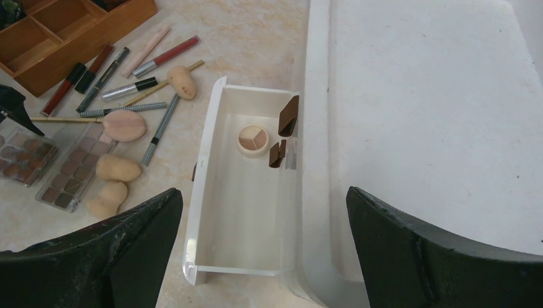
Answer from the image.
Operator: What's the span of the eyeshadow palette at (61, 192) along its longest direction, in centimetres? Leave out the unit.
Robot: 12.1
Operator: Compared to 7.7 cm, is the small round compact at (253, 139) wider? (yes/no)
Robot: No
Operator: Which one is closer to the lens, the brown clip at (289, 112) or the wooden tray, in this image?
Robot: brown clip
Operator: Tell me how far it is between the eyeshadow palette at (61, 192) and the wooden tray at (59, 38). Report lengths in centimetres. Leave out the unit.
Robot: 25.8
